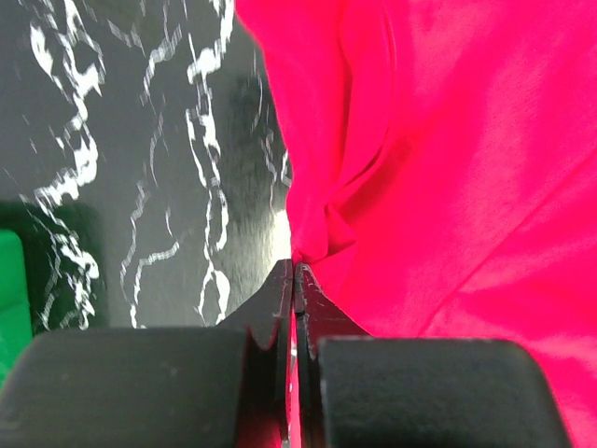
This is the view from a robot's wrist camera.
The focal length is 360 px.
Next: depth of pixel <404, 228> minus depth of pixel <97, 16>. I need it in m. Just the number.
-0.034
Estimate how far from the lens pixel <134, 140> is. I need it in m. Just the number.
0.230
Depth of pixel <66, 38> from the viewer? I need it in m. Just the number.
0.229
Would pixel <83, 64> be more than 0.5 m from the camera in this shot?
No
